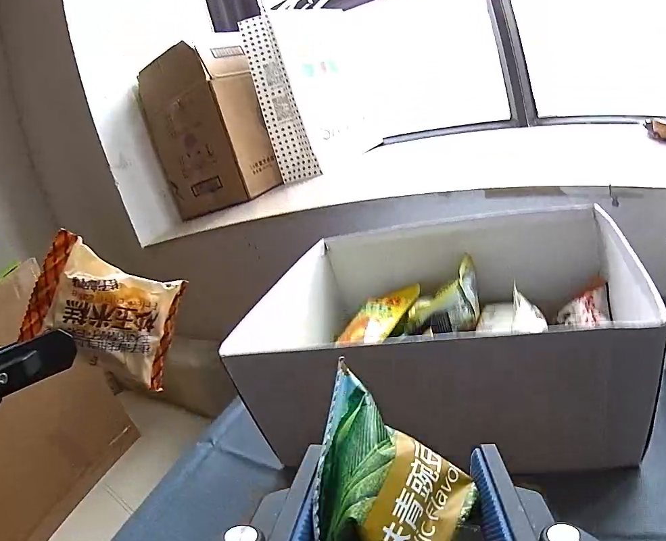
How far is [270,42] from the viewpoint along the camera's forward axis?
787 mm

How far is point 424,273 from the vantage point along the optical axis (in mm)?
423

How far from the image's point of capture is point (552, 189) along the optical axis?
396mm

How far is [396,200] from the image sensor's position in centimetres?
51.2

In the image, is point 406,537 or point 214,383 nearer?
point 406,537

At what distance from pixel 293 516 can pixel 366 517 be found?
0.055ft

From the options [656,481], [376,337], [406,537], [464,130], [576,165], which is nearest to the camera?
[406,537]

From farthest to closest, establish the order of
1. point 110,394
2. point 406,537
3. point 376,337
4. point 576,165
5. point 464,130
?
point 464,130
point 110,394
point 576,165
point 376,337
point 406,537

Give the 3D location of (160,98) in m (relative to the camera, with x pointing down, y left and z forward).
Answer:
(-0.407, 0.402, 0.843)

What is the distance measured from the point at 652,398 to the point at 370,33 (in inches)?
42.71

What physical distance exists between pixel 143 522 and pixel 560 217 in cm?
49.0

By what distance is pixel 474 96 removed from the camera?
0.936 m

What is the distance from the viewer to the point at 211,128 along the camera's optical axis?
0.825 meters

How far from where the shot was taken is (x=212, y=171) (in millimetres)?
880

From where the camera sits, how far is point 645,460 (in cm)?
20.3

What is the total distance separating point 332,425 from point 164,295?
0.132 metres

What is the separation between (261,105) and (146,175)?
1.039ft

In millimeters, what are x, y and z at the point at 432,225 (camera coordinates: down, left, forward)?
(-46, -97, 403)

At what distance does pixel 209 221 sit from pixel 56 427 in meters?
0.553

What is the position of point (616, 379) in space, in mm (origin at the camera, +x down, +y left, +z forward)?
(55, -157, 186)

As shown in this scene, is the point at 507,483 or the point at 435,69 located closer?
the point at 507,483

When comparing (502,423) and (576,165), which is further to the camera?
(576,165)

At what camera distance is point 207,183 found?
90.3 cm
